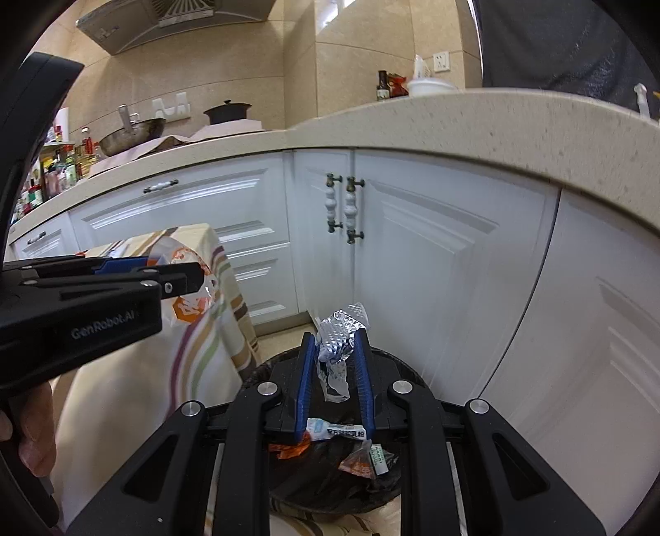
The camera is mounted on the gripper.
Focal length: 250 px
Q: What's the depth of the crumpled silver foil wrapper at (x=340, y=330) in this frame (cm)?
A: Around 13.6 cm.
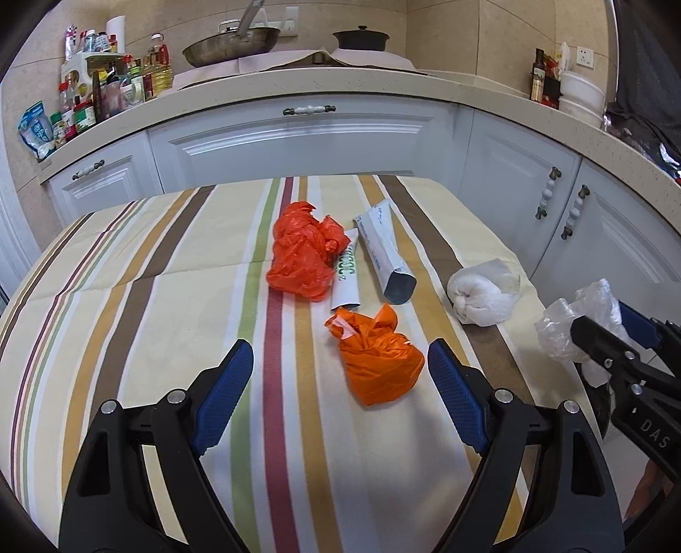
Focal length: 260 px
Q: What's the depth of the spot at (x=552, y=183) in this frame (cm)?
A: Around 35.3 cm.
